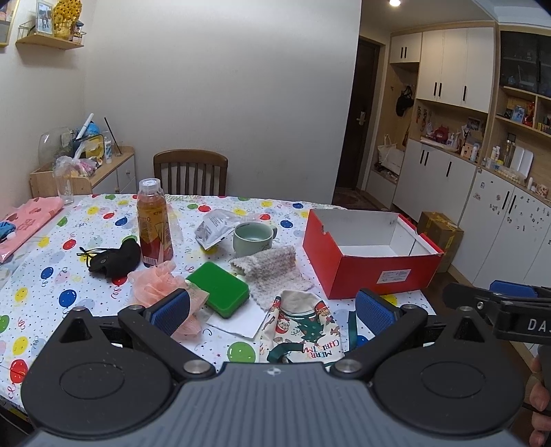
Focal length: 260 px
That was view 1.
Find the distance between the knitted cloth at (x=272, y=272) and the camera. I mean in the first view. As far as I can tell, the knitted cloth at (x=272, y=272) is 52 cm from the camera.
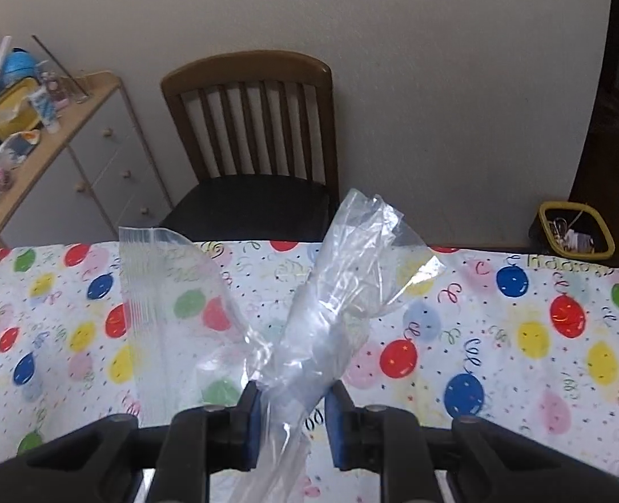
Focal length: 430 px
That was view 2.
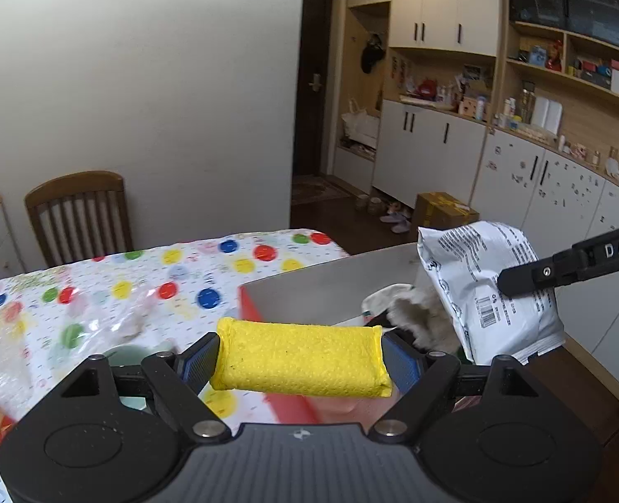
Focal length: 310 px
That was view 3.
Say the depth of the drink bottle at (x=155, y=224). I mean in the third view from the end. The drink bottle at (x=155, y=224) has a depth from the camera of 48 cm.
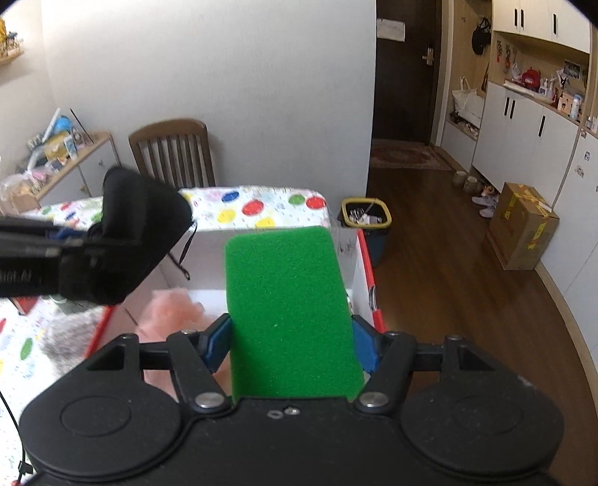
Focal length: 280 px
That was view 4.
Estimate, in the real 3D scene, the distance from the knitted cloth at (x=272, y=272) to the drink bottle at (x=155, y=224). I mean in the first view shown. distance from the knitted cloth at (x=272, y=272) to the drink bottle at (x=155, y=224) is roughly 26 cm
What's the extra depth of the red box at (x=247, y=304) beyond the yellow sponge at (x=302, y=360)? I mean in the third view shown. The front-to-back separation from the yellow sponge at (x=302, y=360) back to the red box at (x=247, y=304) is 17 cm.
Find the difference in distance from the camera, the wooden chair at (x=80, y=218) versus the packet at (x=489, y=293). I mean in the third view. The difference in camera distance, the wooden chair at (x=80, y=218) minus the packet at (x=489, y=293), is 80 cm.
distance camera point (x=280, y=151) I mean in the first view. Measured from the camera, point (x=280, y=151) is 152 cm away.
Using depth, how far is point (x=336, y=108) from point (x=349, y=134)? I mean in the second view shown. Between point (x=336, y=108) and point (x=349, y=134), the distance is 9 cm.
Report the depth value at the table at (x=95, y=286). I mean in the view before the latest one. The distance from the camera to the table at (x=95, y=286) is 45 cm.
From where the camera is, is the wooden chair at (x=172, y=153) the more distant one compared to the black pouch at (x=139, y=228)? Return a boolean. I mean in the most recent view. true
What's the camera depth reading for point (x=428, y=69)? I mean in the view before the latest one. The distance from the camera to point (x=428, y=69) is 218 cm.
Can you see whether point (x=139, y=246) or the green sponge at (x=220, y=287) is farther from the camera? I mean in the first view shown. Of point (x=139, y=246) and the green sponge at (x=220, y=287), the one sitting further away is point (x=139, y=246).
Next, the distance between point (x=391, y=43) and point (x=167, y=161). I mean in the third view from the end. The distance of point (x=391, y=43) from point (x=167, y=161) is about 74 cm.
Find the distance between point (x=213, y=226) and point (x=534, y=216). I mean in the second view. Measured in 3D, the distance from point (x=213, y=226) to point (x=534, y=216) is 101 cm.
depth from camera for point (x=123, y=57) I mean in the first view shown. The picture puts point (x=123, y=57) at a depth of 104 cm.
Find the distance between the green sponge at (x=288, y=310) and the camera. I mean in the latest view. Measured from the camera, the green sponge at (x=288, y=310) is 14 cm away.
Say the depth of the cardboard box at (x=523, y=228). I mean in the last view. The z-distance from the camera to the cardboard box at (x=523, y=228) is 115 cm.
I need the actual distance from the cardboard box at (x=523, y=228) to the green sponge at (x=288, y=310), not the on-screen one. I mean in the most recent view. The Euclidean distance from the cardboard box at (x=523, y=228) to the green sponge at (x=288, y=310) measures 164 cm.
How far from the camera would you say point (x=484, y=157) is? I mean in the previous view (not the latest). The distance from the camera to point (x=484, y=157) comes out to 168 cm.
